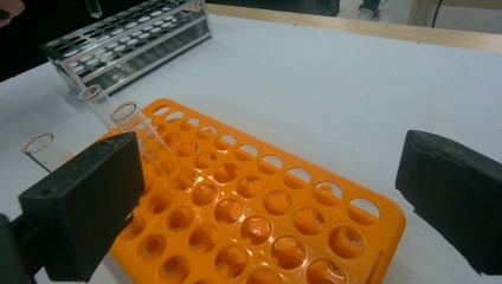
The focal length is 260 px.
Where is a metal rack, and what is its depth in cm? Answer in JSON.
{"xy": [102, 56], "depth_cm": 36.2}
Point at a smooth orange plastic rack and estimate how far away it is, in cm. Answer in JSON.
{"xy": [272, 221], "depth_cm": 15.2}
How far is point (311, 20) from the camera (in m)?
0.52
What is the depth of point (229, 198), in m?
0.17
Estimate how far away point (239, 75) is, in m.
0.37
